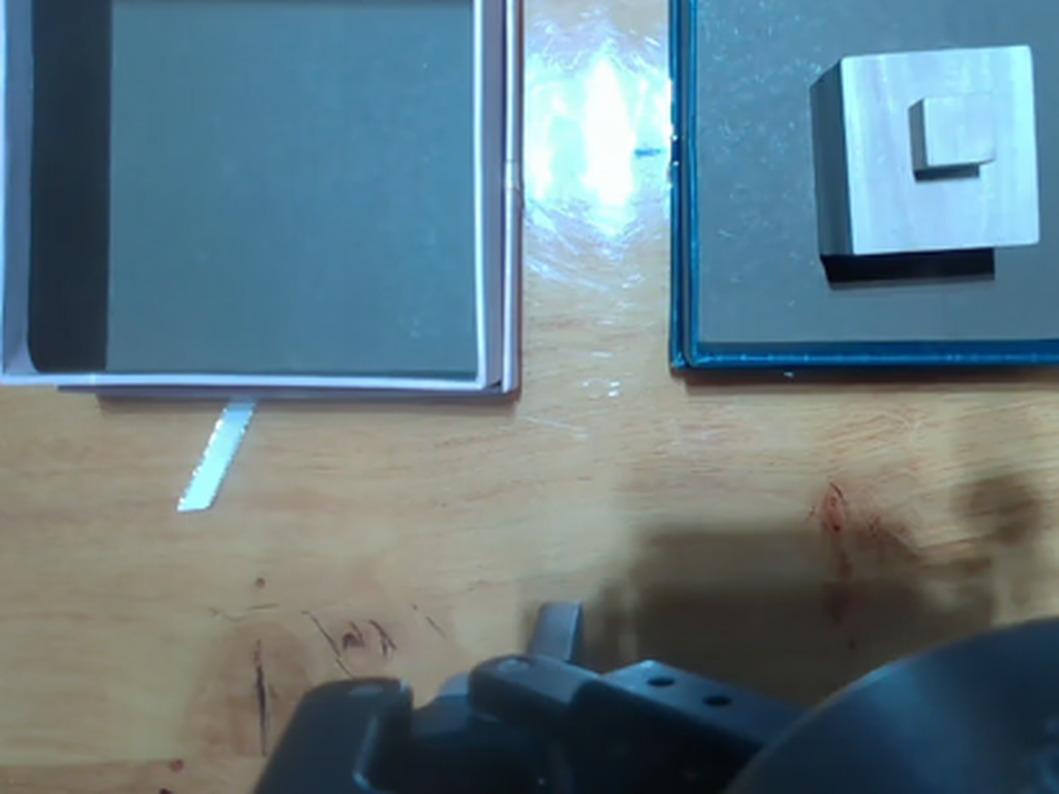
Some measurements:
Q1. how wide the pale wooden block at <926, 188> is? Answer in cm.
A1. About 7.0 cm.

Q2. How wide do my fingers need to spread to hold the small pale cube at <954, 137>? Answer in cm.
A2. About 2.3 cm.

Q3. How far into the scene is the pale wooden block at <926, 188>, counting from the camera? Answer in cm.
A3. About 35.8 cm.

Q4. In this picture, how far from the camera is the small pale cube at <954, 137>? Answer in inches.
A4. About 13.4 in.

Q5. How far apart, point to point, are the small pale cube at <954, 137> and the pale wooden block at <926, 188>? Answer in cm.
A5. About 2.2 cm.

